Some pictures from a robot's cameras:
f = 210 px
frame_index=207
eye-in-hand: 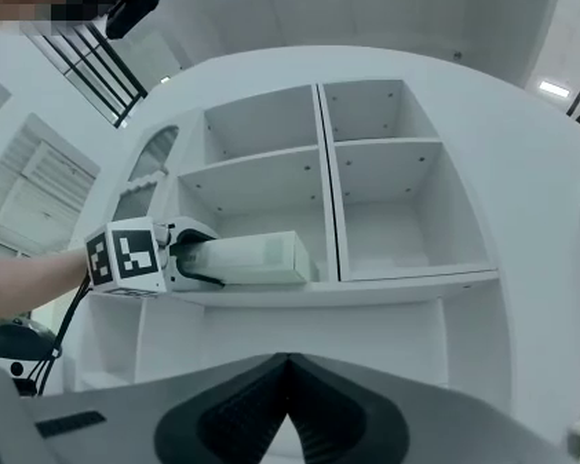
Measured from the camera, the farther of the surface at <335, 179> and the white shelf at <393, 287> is the surface at <335, 179>.
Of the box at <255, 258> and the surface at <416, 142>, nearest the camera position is the box at <255, 258>.
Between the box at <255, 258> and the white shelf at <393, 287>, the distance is 8.6 in.
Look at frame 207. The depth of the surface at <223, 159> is 31.8 in.
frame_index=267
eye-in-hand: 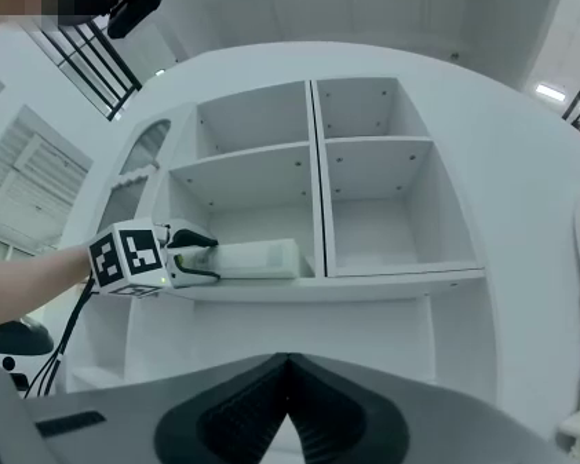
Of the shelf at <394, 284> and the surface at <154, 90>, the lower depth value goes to the shelf at <394, 284>.
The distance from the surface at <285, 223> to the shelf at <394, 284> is 15.7 in.
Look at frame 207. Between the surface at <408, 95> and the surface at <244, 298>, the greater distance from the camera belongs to the surface at <408, 95>.
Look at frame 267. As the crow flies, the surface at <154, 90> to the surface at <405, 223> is 91.8 in.
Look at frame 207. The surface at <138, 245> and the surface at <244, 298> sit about 9.8 in from each other.
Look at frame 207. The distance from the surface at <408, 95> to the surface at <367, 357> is 29.6 in.
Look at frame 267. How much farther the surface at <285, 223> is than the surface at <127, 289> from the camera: 17.6 in.
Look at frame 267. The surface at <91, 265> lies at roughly 7.5 in from the camera.
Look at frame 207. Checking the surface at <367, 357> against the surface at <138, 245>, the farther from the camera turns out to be the surface at <367, 357>.
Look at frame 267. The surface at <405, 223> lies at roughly 23.2 in from the camera.
